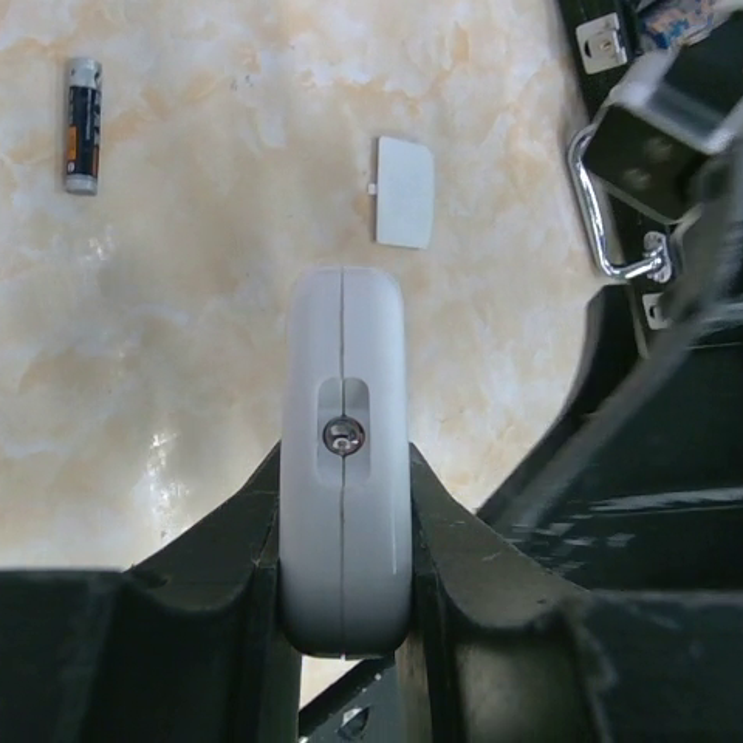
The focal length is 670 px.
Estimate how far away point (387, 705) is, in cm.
33.3
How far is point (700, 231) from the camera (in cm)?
15.4
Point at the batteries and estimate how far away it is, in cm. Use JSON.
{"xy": [82, 124], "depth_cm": 21.3}
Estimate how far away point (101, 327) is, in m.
0.23
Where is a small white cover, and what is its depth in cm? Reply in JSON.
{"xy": [401, 189], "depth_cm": 31.7}
